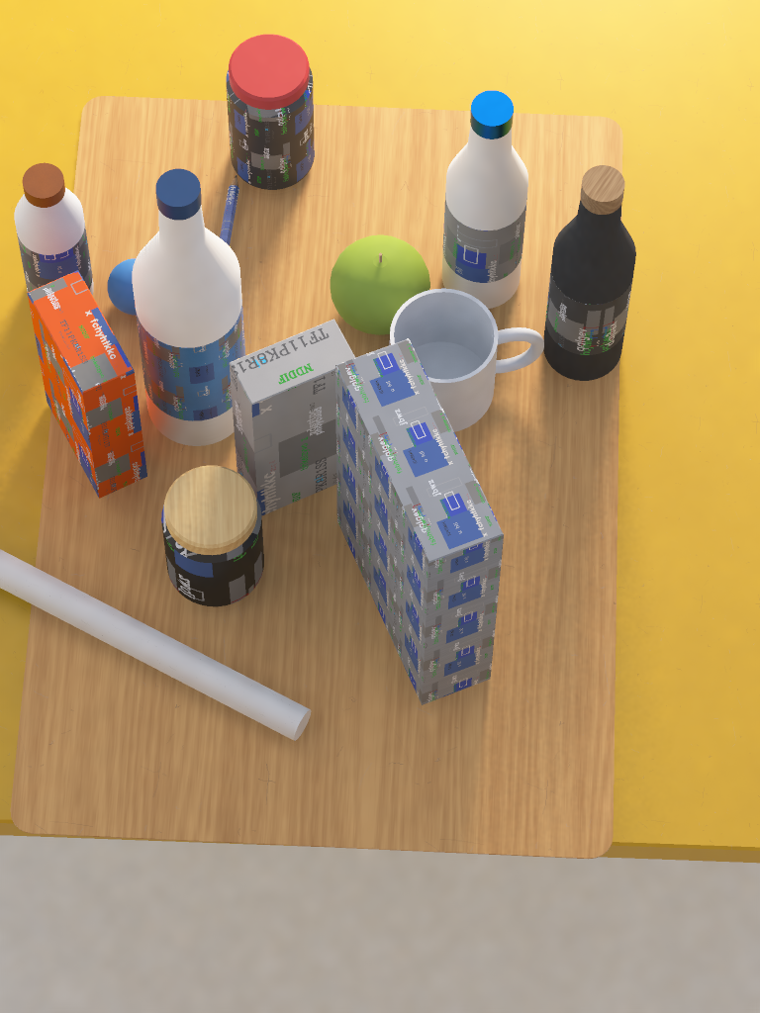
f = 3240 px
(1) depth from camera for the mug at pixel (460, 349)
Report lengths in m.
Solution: 2.45 meters
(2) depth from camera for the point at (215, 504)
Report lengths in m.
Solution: 2.28 meters
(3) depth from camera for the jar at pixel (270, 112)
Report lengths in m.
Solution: 2.42 meters
